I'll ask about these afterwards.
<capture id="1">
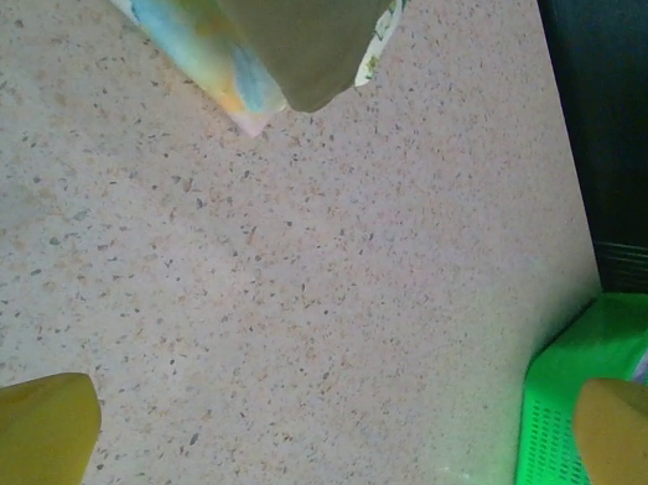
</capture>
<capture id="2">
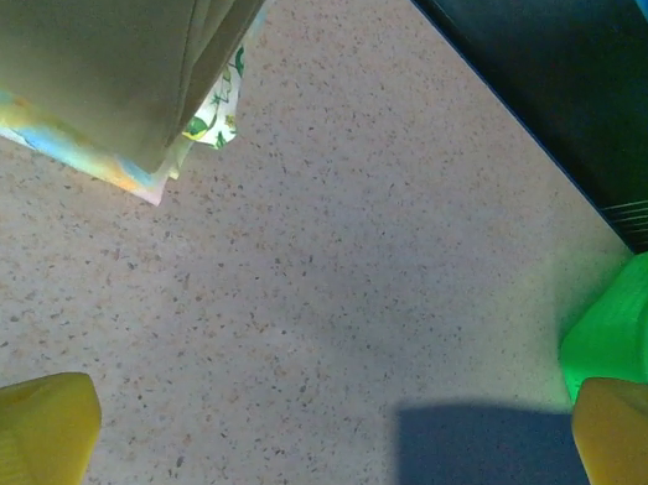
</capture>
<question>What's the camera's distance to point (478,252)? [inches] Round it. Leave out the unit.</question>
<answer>18</answer>
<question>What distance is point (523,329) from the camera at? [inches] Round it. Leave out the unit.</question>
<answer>19</answer>
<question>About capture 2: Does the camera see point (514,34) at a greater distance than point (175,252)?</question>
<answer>yes</answer>
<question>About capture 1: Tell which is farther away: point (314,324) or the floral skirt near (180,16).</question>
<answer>point (314,324)</answer>
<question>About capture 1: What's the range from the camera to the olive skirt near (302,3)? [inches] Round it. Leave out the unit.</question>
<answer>5</answer>
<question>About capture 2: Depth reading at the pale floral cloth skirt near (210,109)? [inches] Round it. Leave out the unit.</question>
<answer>9</answer>
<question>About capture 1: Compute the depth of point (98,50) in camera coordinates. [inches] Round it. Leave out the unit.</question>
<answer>6</answer>
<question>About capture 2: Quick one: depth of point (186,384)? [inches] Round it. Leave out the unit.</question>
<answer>10</answer>
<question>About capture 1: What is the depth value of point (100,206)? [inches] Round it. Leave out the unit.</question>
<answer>7</answer>
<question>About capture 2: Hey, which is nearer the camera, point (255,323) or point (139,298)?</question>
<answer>point (139,298)</answer>
